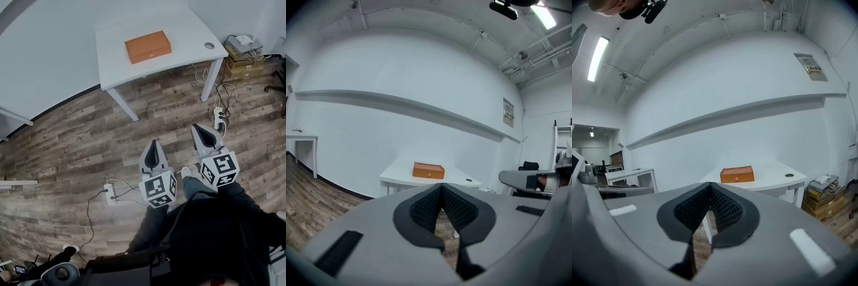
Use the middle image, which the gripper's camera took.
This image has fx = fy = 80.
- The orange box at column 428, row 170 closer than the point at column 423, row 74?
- yes
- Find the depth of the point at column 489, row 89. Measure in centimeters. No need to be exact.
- 116 centimeters
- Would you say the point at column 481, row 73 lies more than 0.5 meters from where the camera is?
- yes
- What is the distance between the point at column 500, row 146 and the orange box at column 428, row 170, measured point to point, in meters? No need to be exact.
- 1.67 meters
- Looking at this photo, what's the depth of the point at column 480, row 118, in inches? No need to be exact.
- 44 inches
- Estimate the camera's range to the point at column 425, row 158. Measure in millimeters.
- 1168 millimeters
